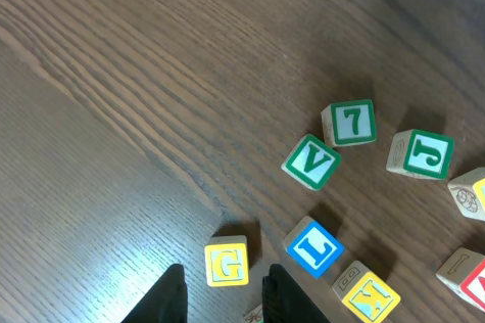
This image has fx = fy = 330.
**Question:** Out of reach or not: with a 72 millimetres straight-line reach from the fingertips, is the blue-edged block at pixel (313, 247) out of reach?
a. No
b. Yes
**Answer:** b.

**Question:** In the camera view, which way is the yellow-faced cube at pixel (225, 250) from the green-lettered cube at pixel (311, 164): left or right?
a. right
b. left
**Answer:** b.

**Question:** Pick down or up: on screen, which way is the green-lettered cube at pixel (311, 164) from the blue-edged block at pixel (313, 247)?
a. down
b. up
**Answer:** b.

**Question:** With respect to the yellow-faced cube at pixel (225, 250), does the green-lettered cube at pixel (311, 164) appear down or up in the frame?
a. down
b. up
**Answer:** b.

